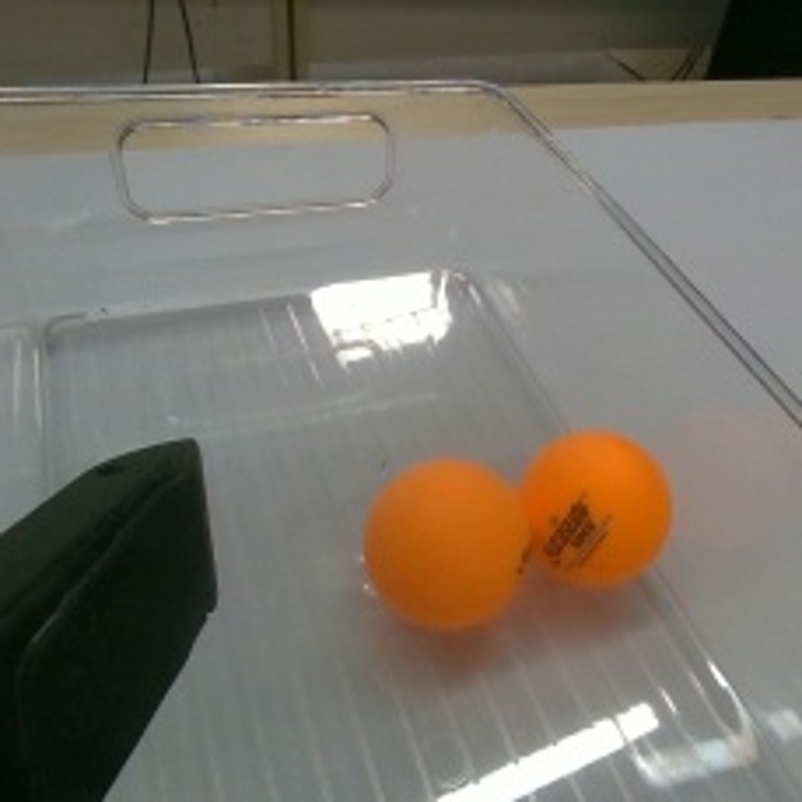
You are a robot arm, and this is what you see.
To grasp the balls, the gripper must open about 0.038 m.
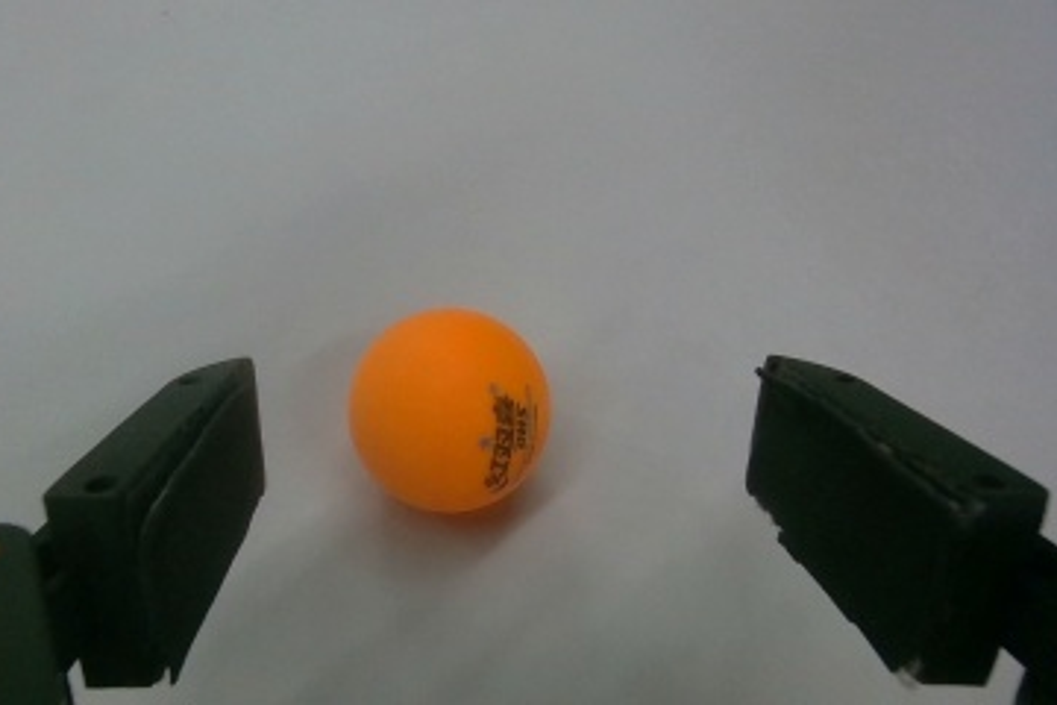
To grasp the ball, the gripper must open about 0.037 m.
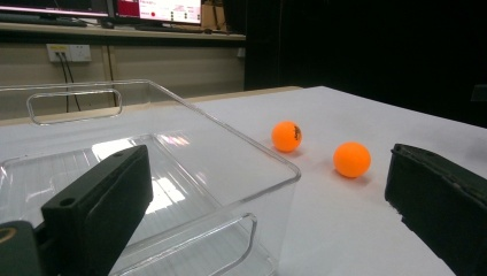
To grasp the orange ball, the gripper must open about 0.038 m.
